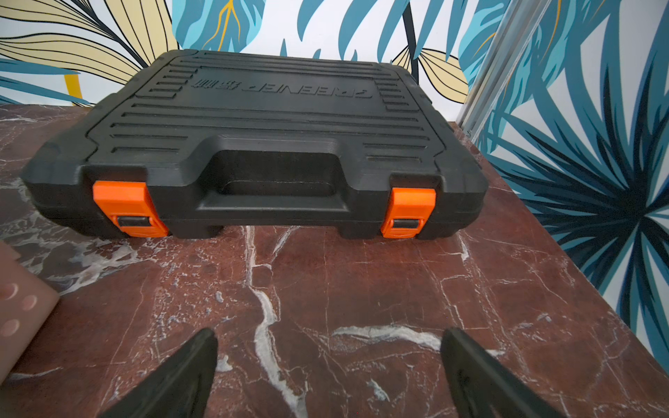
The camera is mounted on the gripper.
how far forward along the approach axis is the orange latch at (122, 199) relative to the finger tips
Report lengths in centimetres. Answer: roughly 9.4 centimetres
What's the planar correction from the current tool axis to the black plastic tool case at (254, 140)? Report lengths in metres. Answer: 0.066 metres left and 0.044 metres up
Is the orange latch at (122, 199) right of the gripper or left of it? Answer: left
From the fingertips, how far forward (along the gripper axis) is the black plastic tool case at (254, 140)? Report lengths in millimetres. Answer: roughly 144 millimetres
